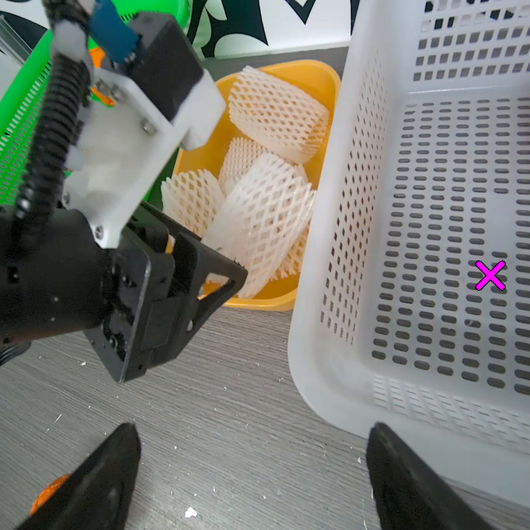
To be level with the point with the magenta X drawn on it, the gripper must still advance 151 millimetres.
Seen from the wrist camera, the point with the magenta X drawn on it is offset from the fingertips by 188 millimetres right.
